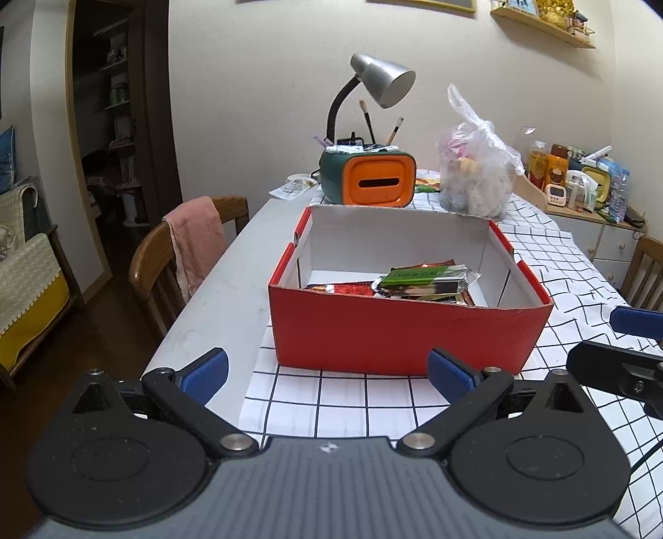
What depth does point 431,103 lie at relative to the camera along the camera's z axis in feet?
2.978

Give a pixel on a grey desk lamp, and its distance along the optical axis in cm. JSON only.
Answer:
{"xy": [381, 79], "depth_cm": 65.4}

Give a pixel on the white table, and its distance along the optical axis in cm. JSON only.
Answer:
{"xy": [232, 282], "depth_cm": 47.0}

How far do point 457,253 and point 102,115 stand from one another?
11.675ft

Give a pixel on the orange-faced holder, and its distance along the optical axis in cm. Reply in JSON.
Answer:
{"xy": [371, 178], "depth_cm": 64.2}

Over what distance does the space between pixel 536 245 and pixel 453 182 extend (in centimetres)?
25.1

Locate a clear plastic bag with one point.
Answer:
[477, 174]

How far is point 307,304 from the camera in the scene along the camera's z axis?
0.890ft

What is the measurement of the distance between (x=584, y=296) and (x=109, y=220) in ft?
12.020

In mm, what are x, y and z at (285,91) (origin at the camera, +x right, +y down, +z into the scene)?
(-145, -632, 926)

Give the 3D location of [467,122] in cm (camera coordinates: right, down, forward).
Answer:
(32.9, -36.1, 61.7)

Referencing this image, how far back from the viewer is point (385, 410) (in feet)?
0.917

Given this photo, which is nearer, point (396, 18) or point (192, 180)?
point (396, 18)

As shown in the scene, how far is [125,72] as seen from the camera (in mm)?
1972

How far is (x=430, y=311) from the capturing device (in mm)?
254

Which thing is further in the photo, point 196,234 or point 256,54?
point 256,54

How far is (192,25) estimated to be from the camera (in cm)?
78.0

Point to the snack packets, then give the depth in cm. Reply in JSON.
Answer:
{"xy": [419, 284], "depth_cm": 34.5}

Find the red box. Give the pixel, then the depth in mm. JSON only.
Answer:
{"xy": [408, 336], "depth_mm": 278}

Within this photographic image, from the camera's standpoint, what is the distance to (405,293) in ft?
1.164

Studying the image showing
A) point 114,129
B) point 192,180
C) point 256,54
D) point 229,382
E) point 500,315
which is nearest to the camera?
point 500,315

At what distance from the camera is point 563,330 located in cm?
35.4

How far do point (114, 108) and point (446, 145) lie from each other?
10.490 ft
